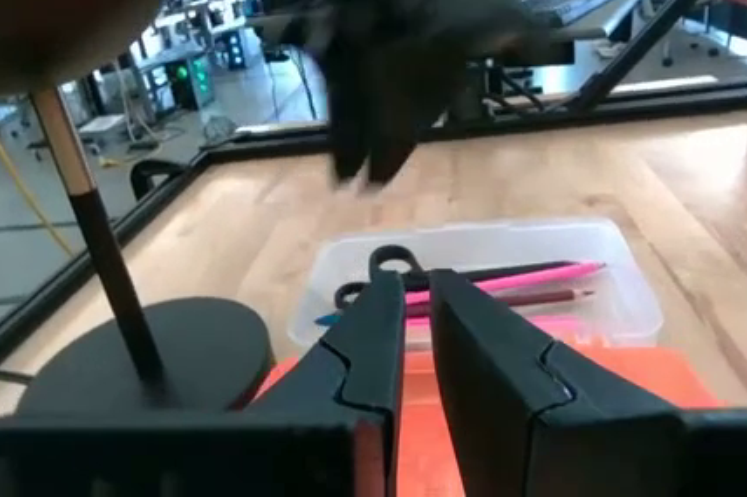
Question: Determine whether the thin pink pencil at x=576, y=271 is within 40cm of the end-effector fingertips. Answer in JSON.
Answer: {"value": true}

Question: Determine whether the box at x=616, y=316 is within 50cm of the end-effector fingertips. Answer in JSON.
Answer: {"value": true}

